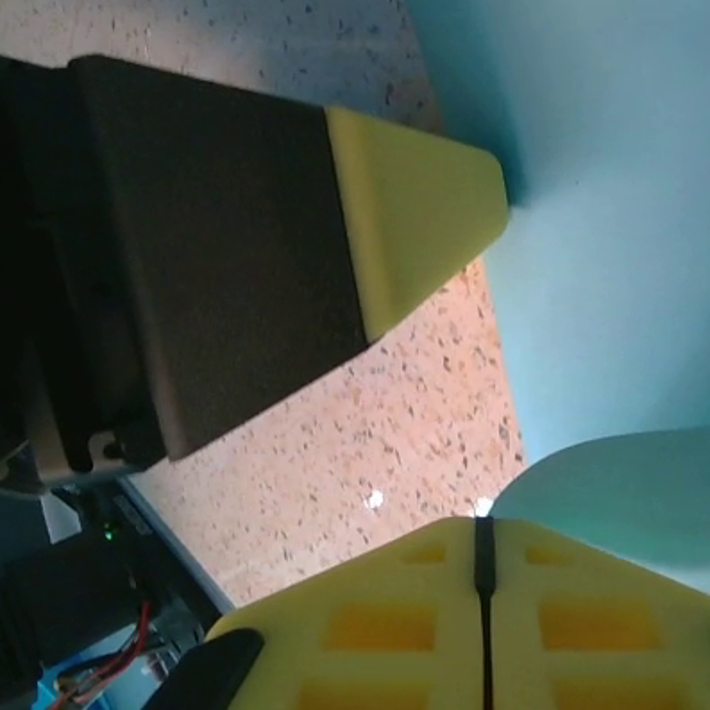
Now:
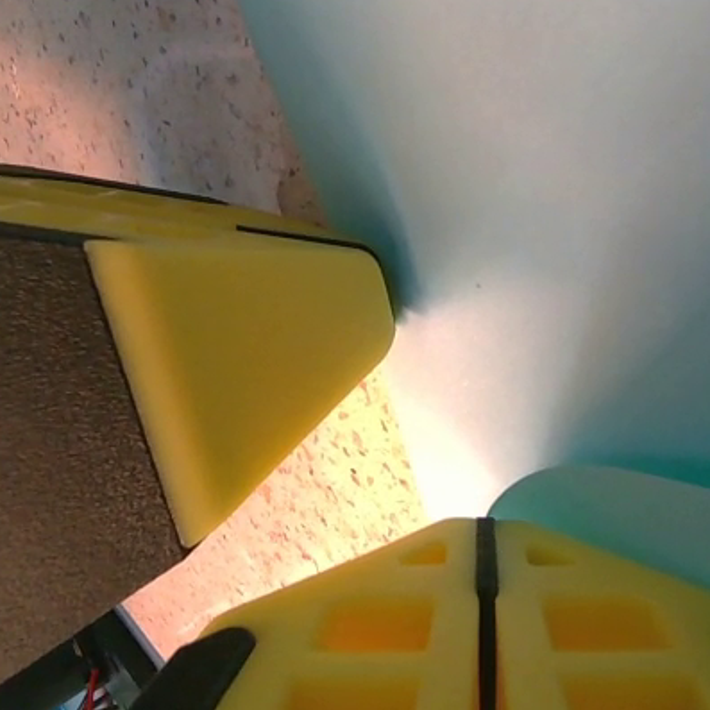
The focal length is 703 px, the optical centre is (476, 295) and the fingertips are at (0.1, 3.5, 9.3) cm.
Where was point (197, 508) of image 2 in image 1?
[380, 310]
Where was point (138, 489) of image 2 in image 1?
[340, 293]
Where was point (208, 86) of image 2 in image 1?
[349, 37]
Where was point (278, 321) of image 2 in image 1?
[435, 189]
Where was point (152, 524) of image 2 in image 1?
[346, 320]
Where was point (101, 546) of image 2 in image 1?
[309, 334]
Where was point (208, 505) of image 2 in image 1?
[387, 308]
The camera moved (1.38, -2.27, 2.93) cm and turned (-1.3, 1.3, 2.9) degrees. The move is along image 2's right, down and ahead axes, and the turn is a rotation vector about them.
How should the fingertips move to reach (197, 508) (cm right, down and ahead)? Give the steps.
Match in image 1: (380, 310)
Lens distortion: small
Corrected for the turn = (380, 310) rotated by (1.3, -1.3, -2.9) degrees = (364, 299)
Shift in y = 299 − 508 = -209 px
Pixels from centre = 299 − 295 = 4 px
Depth = (focal length × move down − pixels from centre × move ahead) ÷ shift = (703 × (-2.27) − 4 × 2.93) ÷ (-209) = (-1595.81 − 11.72) ÷ (-209) = -1607.53 ÷ (-209) = 7.7 cm
Right of the camera = (x − centre x) × depth ÷ focal length = (197 − 476) × 7.7 ÷ 703 = -3.1 cm
Down from the camera = (y − centre y) × depth ÷ focal length = (508 − 295) × 7.7 ÷ 703 = 2.3 cm
From the fingertips = (right, down, depth) − fingertips = (-3.1, 2.3, 7.7) − (0.1, 3.5, 9.3) = (-3.2, -1.2, -1.6) cm
Between the fingers? maybe
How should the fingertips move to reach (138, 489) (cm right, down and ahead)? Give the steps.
Match in image 1: (340, 293)
Lens distortion: small
Corrected for the turn = (340, 293) rotated by (1.3, -1.3, -2.9) degrees = (323, 284)
Shift in y = 284 − 489 = -205 px
Pixels from centre = 284 − 295 = -11 px
Depth = (focal length × move down − pixels from centre × move ahead) ÷ shift = (703 × (-2.27) − (-11) × 2.93) ÷ (-205) = (-1595.81 − (-32.23)) ÷ (-205) = -1563.58 ÷ (-205) = 7.6 cm
Right of the camera = (x − centre x) × depth ÷ focal length = (138 − 476) × 7.6 ÷ 703 = -3.7 cm
Down from the camera = (y − centre y) × depth ÷ focal length = (489 − 295) × 7.6 ÷ 703 = 2.1 cm
From the fingertips = (right, down, depth) − fingertips = (-3.7, 2.1, 7.6) − (0.1, 3.5, 9.3) = (-3.8, -1.4, -1.7) cm
Between the fingers? no
